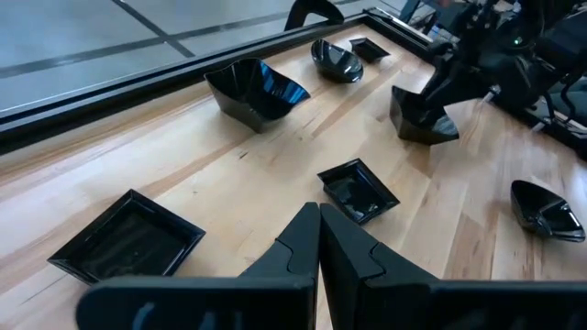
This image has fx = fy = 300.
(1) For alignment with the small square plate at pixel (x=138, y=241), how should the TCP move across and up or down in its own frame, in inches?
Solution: 4.4 inches left / 2.2 inches down.
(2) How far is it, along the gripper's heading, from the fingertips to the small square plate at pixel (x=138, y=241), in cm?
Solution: ~6.7 centimeters.
